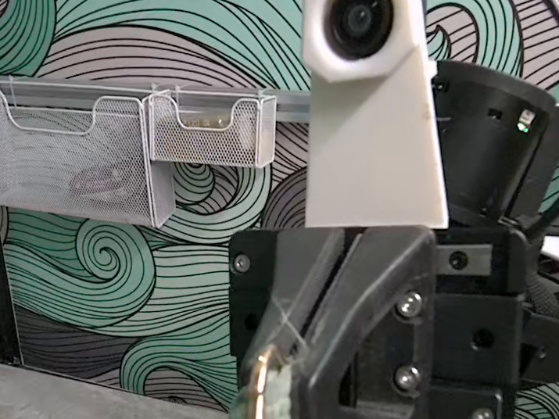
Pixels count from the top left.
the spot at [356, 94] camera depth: 7.3 inches
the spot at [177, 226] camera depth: 30.0 inches
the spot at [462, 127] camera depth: 10.1 inches
